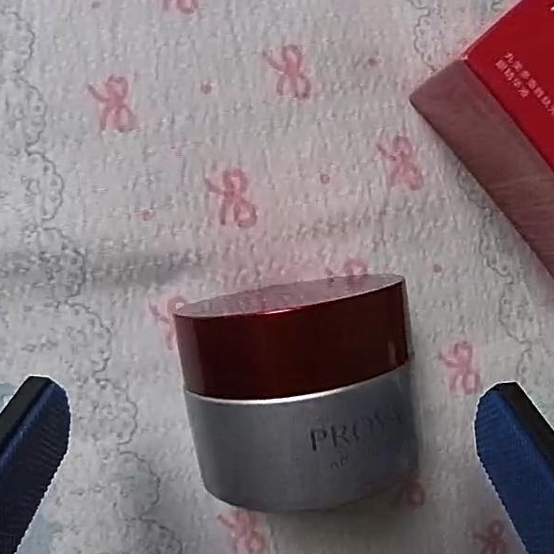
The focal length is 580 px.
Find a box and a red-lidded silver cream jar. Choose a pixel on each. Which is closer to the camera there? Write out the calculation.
Box: pixel (544, 108), depth ≈ 12.5 cm
Red-lidded silver cream jar: pixel (298, 376), depth ≈ 10.4 cm
Comparison: 10.4 < 12.5
Closer to the camera: red-lidded silver cream jar
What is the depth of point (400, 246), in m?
0.157
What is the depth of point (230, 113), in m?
0.152
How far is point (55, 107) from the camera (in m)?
0.145
